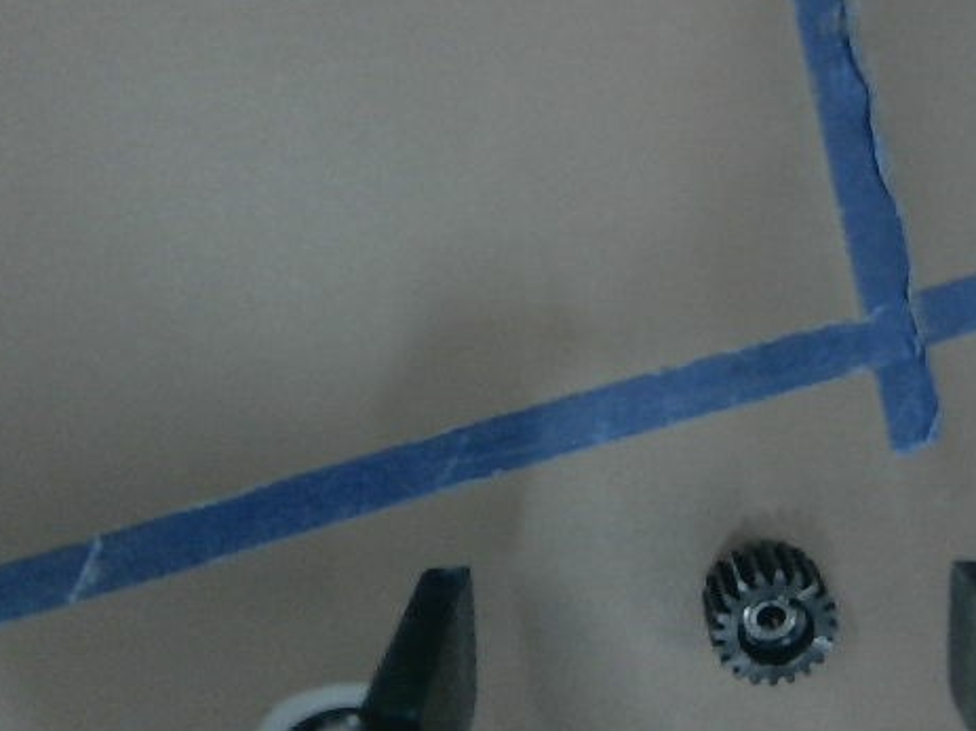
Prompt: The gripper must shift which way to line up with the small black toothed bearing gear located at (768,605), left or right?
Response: Right

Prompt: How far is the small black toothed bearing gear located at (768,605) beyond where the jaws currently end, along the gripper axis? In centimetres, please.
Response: Roughly 0.7 centimetres

